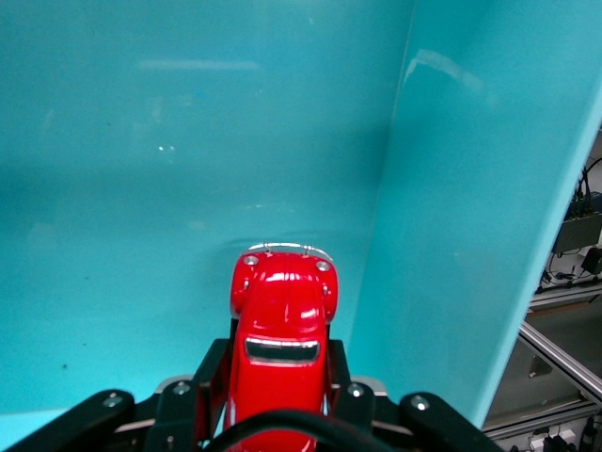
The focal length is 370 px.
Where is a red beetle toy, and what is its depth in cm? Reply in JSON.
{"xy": [285, 291], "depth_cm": 14.3}
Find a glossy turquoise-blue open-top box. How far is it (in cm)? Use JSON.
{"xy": [408, 137], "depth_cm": 17.8}
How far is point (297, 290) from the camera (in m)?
0.14
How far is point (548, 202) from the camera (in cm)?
11.5
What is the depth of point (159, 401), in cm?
11.0
